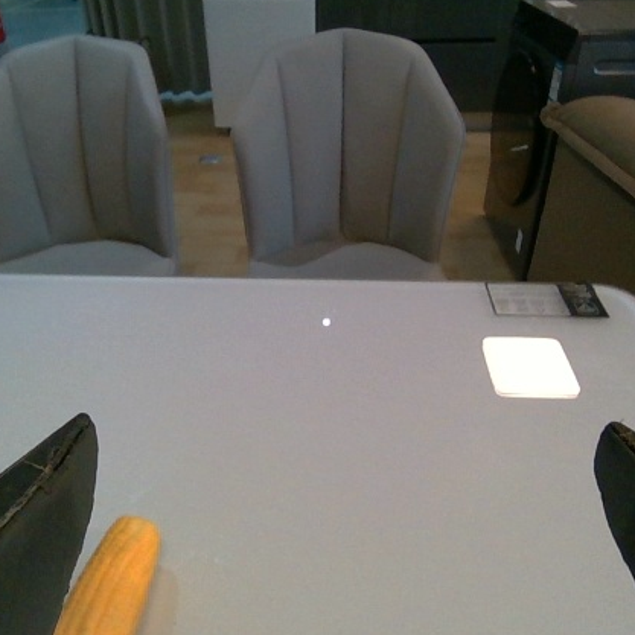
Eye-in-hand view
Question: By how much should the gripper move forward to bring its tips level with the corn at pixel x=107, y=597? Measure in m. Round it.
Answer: 0.16

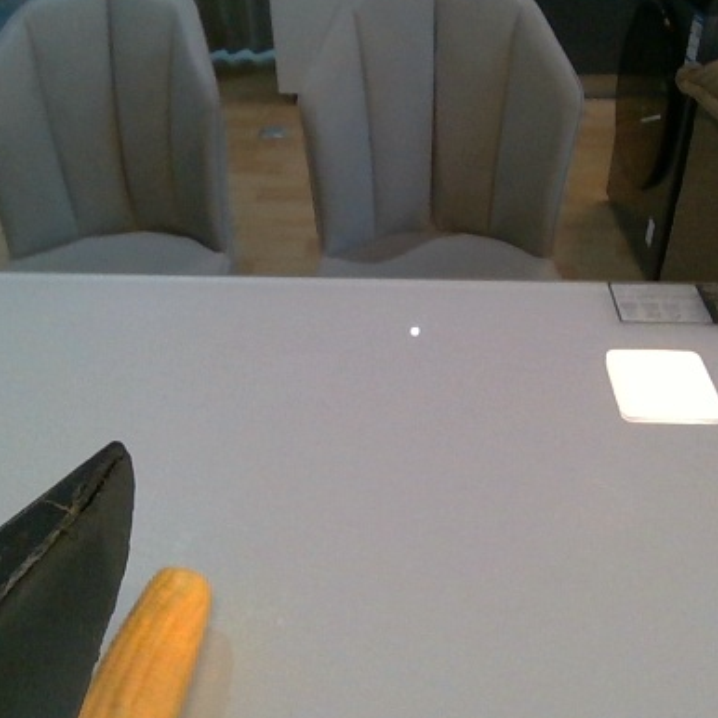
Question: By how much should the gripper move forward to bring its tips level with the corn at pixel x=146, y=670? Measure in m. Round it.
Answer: 0.16

